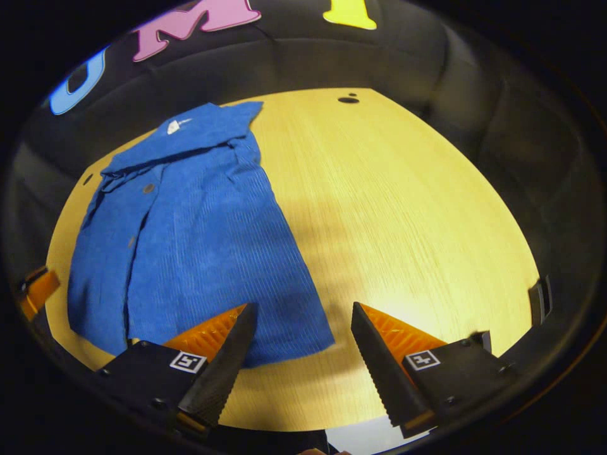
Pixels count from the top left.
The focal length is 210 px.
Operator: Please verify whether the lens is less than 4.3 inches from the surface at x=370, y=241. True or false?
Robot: false
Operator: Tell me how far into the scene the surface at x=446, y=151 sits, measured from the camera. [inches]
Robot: approximately 10.9 inches
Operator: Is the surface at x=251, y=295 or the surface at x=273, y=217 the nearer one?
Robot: the surface at x=251, y=295
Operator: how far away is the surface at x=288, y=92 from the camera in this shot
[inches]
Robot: approximately 18.8 inches
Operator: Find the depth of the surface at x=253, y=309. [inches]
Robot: approximately 5.4 inches
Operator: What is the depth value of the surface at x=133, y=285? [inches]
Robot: approximately 5.9 inches
